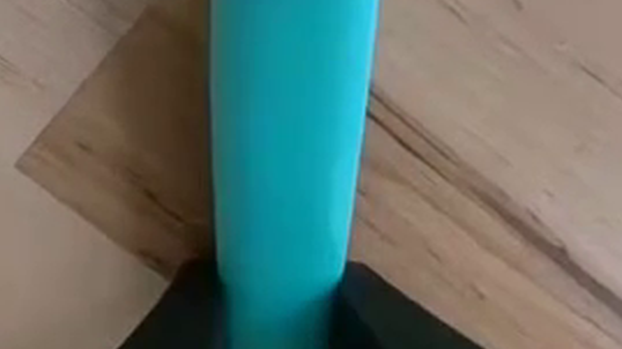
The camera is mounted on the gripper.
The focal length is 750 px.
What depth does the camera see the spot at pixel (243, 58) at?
8.0 cm

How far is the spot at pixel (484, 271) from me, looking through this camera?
10.7 cm

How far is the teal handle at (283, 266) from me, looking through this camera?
9.2 cm

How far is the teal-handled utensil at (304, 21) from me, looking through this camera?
7.8 cm

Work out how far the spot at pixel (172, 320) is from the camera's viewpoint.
8.3 cm

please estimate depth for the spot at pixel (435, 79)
9.4 cm

